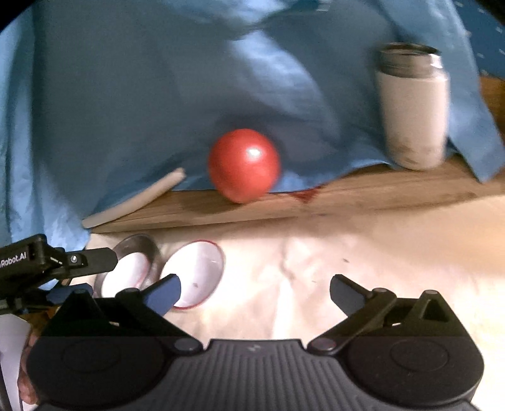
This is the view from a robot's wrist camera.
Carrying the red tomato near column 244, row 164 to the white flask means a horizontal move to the right in the frame.
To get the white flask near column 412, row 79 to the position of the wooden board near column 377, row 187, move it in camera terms 1 cm to the left, 8 cm down and 6 cm forward.
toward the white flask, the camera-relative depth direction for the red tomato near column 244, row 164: closer
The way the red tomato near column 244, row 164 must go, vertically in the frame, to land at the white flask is up.
